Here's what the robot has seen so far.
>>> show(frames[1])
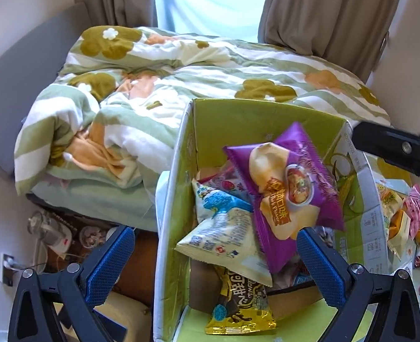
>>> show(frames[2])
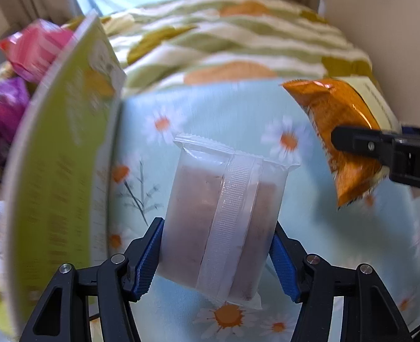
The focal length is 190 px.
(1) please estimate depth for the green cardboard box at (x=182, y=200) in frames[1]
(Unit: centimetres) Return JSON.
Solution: {"value_cm": 21.9}
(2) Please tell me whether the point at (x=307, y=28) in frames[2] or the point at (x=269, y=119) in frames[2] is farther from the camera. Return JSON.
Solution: {"value": "point at (x=307, y=28) in frames[2]"}
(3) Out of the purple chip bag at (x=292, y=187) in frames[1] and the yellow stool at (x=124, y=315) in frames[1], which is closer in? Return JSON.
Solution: {"value": "purple chip bag"}
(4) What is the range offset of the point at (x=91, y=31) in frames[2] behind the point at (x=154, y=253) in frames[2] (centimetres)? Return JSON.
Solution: {"value_cm": 4.6}
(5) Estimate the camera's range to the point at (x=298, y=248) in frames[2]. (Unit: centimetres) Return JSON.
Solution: {"value_cm": 7.9}
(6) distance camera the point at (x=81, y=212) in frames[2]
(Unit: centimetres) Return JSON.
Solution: {"value_cm": 13.3}
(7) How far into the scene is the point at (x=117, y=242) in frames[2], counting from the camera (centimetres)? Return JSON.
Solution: {"value_cm": 17.0}
